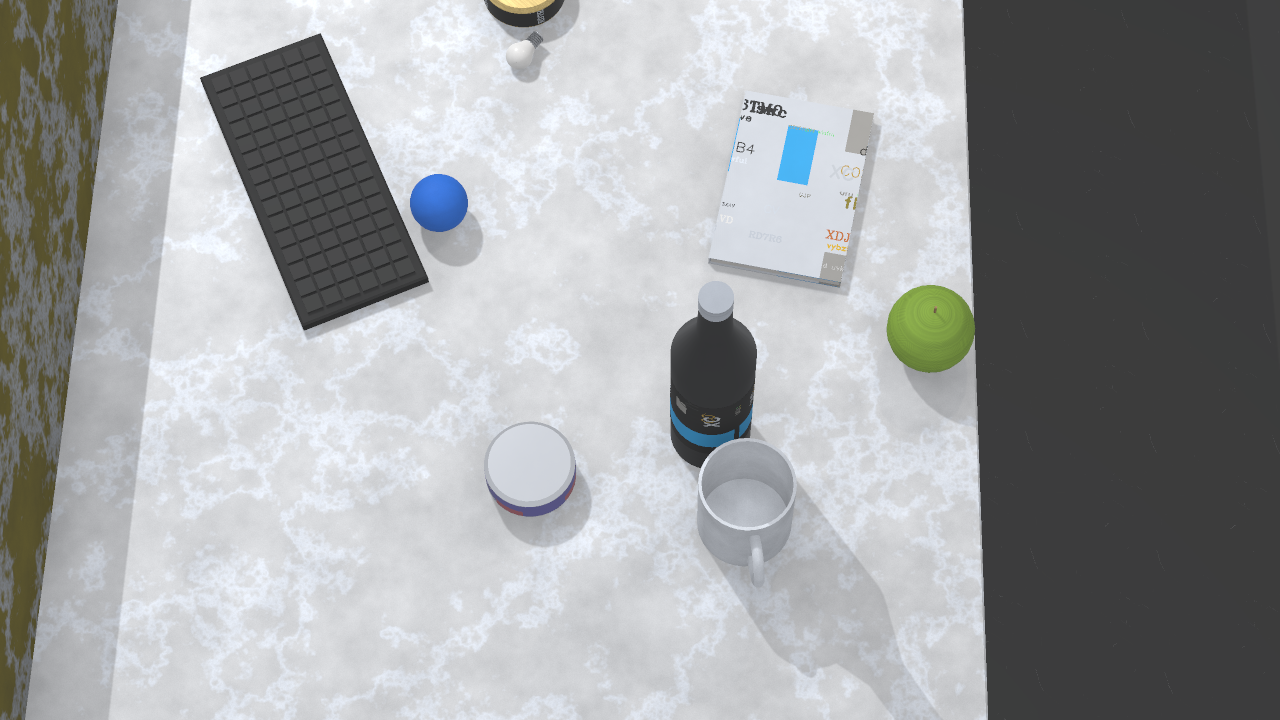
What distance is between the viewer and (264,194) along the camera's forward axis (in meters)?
2.357

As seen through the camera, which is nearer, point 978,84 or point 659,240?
point 659,240

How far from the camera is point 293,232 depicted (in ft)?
7.689

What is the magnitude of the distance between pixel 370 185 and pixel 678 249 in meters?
0.310

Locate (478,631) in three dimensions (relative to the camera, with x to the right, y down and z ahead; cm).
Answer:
(-14.8, 24.9, 219.3)

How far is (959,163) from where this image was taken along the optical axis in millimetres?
2382

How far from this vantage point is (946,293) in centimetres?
224.8

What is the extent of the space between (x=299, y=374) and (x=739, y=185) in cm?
46.8

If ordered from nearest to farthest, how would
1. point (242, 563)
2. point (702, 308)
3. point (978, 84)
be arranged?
point (702, 308), point (242, 563), point (978, 84)

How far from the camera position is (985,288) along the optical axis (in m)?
3.013

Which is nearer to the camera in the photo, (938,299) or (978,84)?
(938,299)

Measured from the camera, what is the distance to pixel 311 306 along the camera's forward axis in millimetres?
2308

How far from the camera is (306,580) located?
87.20 inches

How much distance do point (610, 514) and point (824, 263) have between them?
0.327 m

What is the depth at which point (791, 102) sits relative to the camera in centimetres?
239.7

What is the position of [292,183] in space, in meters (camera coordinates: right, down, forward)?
(-0.343, -0.174, 2.362)

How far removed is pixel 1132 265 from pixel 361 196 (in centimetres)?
111.7
